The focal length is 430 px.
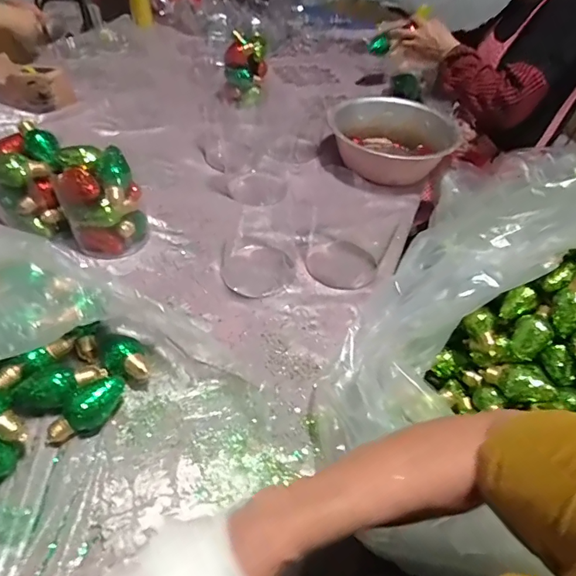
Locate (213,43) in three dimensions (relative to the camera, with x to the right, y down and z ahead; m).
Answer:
(-0.265, -0.869, 1.546)

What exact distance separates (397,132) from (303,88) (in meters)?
0.402

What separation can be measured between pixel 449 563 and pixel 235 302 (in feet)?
1.449

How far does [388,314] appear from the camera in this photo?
0.593 meters

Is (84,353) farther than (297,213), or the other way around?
(297,213)

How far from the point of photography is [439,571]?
1.274 ft

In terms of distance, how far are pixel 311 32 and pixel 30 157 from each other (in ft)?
4.281

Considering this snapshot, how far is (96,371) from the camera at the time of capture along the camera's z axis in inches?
21.97

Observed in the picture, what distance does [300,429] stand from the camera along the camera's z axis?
1.796 ft

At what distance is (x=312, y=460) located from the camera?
521 mm

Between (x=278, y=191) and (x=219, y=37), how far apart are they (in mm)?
950

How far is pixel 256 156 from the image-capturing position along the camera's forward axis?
97.0 centimetres

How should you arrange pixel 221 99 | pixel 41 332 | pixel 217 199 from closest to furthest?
1. pixel 41 332
2. pixel 217 199
3. pixel 221 99

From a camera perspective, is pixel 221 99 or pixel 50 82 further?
pixel 221 99

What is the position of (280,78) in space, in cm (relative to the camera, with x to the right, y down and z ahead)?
(-2.2, -63.8, 132.2)

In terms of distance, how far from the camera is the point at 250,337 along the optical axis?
646mm

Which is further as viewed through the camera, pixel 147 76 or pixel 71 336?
pixel 147 76

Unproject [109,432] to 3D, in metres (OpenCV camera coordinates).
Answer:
(-0.216, 0.176, 0.528)

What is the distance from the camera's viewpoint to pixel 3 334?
44.7cm

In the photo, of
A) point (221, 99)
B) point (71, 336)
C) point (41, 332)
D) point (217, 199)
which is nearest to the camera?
point (41, 332)

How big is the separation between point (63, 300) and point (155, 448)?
20.4 cm

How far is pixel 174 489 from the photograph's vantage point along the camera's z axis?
0.493 metres

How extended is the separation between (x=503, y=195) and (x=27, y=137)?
955 mm
